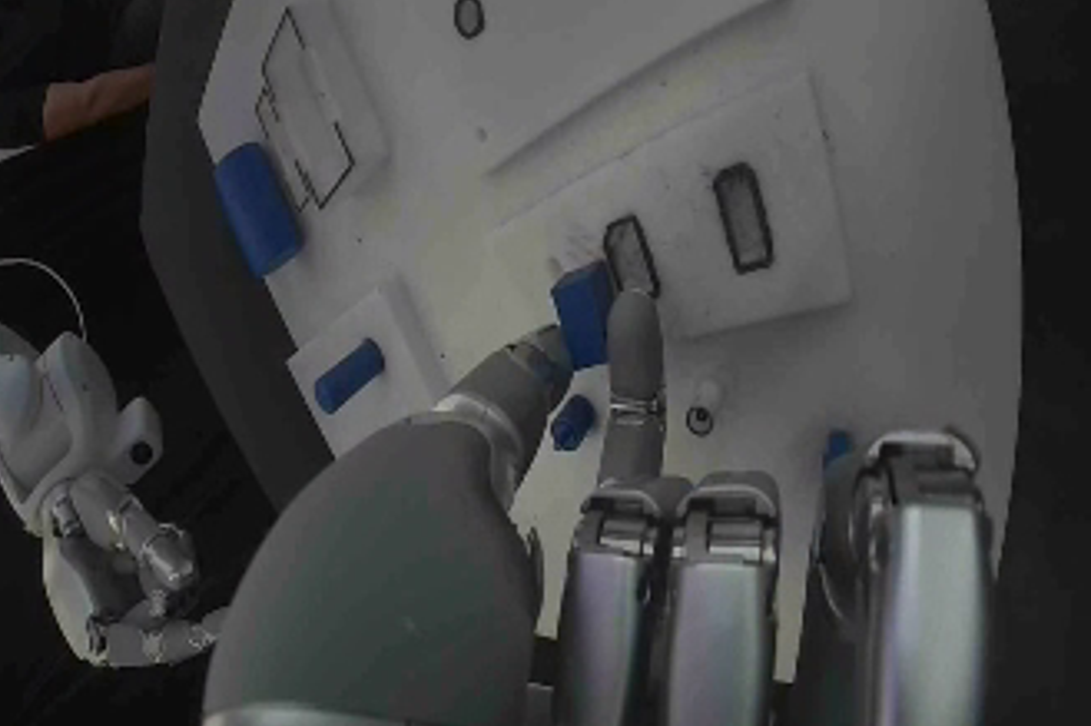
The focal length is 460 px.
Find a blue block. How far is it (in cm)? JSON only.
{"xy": [253, 200], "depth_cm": 21.5}
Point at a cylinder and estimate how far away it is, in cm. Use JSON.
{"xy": [366, 363], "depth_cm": 22.4}
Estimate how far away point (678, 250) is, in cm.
12.8
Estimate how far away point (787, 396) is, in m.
0.138
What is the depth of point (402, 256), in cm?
20.7
